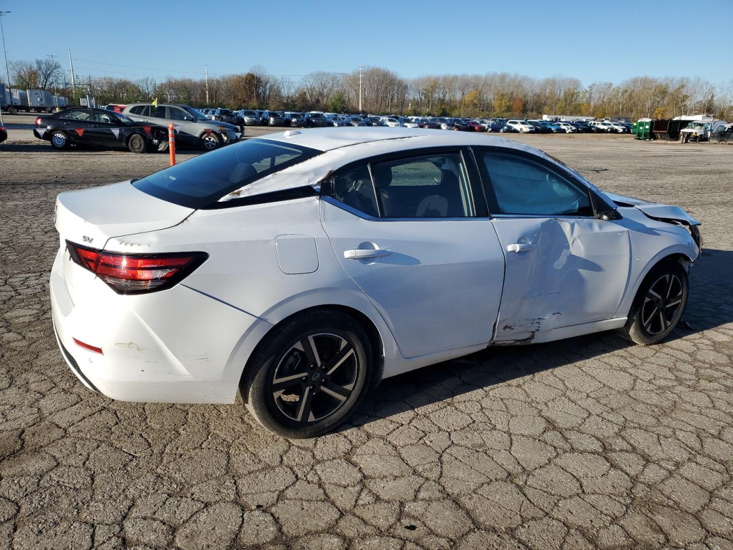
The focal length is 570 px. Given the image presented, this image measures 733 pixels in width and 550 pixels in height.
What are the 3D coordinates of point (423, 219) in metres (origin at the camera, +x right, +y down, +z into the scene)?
(0.34, -0.33, 3.36)

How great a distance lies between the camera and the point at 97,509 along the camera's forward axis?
254cm

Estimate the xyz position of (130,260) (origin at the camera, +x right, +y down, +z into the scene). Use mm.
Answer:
(-1075, -64, 2598)

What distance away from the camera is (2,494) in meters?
2.60

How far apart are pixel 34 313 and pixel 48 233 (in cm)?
317

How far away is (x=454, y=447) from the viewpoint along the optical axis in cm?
317

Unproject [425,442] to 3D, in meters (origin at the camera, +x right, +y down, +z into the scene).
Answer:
(0.33, 0.94, 3.20)

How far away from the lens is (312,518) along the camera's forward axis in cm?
257

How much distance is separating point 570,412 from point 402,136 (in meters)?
2.05

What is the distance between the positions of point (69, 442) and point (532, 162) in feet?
10.8

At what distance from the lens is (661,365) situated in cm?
436

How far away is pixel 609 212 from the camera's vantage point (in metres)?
4.12

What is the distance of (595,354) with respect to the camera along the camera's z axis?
4.52 meters

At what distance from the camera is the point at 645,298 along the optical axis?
14.6 feet

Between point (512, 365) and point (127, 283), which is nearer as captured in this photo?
point (127, 283)

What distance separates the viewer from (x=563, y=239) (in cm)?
384

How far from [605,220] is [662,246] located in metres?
0.66

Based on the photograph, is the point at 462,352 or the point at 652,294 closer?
the point at 462,352

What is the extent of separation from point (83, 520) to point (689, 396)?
3.71 metres

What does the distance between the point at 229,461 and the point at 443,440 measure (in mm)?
1179

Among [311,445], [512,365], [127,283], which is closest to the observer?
[127,283]

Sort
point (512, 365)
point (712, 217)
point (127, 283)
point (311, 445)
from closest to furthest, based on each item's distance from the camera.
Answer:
point (127, 283)
point (311, 445)
point (512, 365)
point (712, 217)

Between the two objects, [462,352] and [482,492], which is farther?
[462,352]
